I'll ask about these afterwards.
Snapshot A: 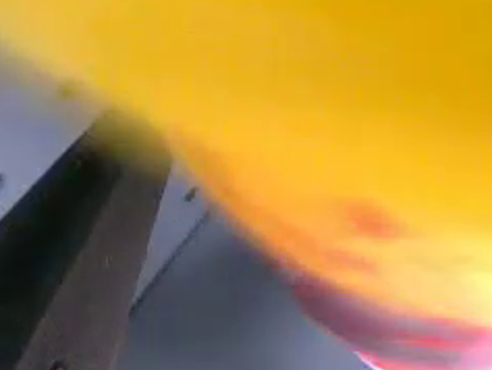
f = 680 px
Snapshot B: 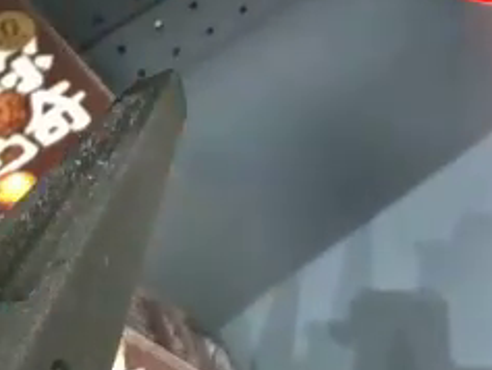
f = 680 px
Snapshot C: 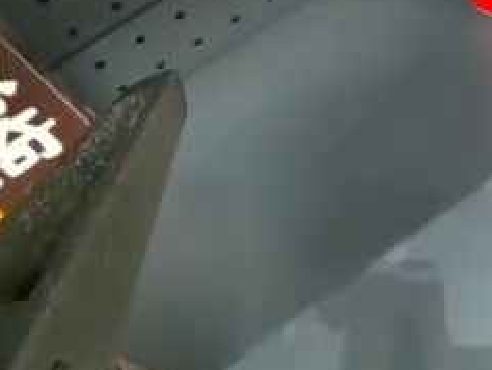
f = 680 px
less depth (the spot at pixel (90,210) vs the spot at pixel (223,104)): the spot at pixel (90,210)
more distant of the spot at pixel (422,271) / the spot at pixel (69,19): the spot at pixel (69,19)
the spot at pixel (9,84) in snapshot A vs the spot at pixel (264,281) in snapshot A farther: the spot at pixel (264,281) in snapshot A
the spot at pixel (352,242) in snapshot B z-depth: 34.9 centimeters
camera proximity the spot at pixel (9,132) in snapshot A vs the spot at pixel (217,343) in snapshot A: the spot at pixel (9,132) in snapshot A
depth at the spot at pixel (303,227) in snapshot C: 33.9 centimeters
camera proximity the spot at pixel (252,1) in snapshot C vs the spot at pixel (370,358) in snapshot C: the spot at pixel (370,358) in snapshot C
